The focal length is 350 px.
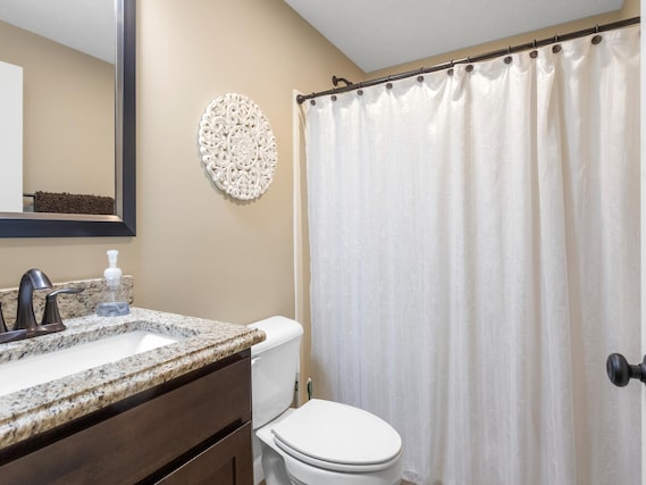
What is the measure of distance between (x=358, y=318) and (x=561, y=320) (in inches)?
35.8

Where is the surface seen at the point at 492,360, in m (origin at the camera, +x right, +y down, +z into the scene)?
(0.74, 0.52, 1.50)

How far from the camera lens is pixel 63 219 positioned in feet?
3.42

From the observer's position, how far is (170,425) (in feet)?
2.27

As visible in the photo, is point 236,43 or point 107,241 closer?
point 107,241

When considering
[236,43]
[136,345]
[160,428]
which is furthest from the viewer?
[236,43]

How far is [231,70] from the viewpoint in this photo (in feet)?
5.07

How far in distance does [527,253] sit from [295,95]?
1411 millimetres

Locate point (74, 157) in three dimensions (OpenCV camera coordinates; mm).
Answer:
(-739, -254, 1072)

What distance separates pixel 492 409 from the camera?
151 centimetres

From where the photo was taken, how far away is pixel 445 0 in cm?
177

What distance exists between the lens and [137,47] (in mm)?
1213

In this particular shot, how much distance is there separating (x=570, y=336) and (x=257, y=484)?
4.87 ft

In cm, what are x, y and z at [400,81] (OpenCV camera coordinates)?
(38, -78, 168)

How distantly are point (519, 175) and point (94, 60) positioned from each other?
157 centimetres

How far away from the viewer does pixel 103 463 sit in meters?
0.59

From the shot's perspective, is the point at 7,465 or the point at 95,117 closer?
the point at 7,465

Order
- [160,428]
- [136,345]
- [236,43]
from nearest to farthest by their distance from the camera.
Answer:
[160,428] → [136,345] → [236,43]

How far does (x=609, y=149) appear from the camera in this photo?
4.14 feet

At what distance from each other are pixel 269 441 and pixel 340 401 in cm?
63

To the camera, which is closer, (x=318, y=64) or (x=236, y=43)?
(x=236, y=43)

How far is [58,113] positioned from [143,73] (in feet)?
1.04

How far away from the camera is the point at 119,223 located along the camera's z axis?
1158 millimetres
